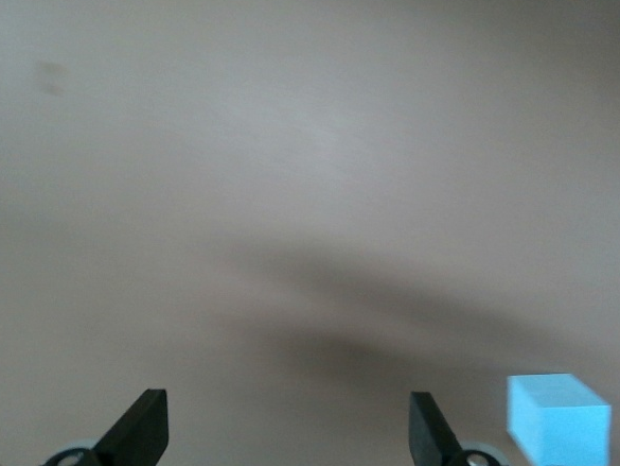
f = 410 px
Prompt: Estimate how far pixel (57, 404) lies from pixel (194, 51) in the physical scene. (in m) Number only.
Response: 0.391

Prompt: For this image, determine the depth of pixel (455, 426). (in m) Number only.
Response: 0.411

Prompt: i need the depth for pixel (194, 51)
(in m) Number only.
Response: 0.388

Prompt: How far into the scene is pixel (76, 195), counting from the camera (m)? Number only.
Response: 0.414

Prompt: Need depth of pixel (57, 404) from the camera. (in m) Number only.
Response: 0.435

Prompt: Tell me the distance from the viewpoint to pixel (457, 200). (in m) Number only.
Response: 0.391

